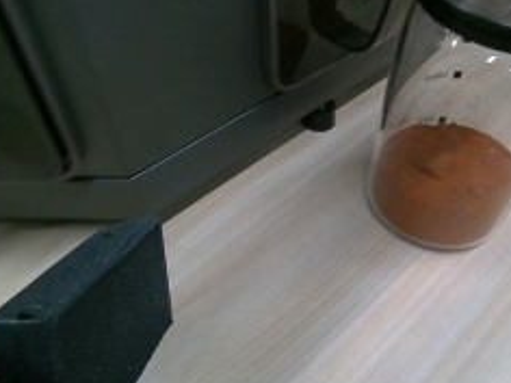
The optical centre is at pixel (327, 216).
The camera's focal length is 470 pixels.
Roughly where is the reddish-orange powder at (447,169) relative to the camera, in cm? Use x right, y down, z forward for the axes and give x, y, z.
Answer:
(4.0, -1.6, 15.7)
Camera-frame coordinates of the spice jar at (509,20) (x right, y down, z forward), in cm?
Answer:
(4.6, -4.9, 11.7)
